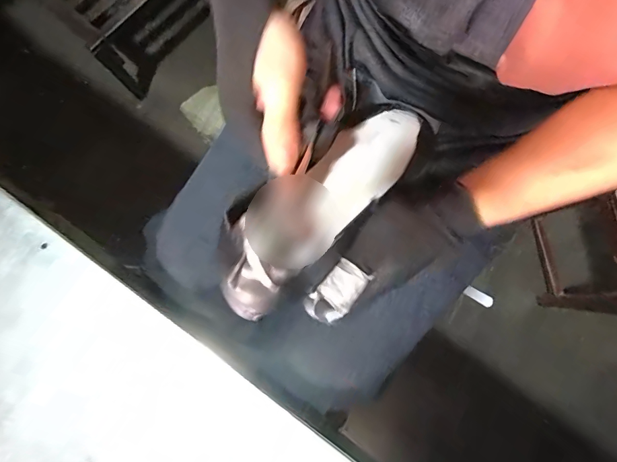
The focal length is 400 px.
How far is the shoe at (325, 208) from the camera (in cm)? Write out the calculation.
Edges: (416, 114), (228, 306)
True size across the line of sight ≈ 22.8 cm
Size in the image = √((416 - 228)² + (306 - 114)²) = 269 px
Distance from the camera = focal length × true size / size in the image = 400 × 22.8 / 269 = 33.9 cm
